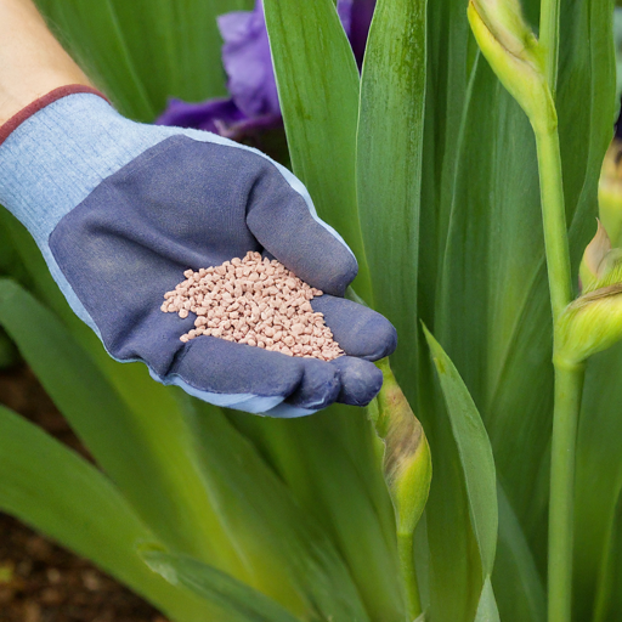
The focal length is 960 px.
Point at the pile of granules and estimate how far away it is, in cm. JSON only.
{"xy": [253, 309], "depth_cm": 48.5}
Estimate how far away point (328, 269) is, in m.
0.474
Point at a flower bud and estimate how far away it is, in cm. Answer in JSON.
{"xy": [402, 452], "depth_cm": 42.6}
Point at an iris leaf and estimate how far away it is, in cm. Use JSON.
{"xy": [470, 453], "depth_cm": 42.8}
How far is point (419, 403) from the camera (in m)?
0.544
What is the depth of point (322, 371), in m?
0.430
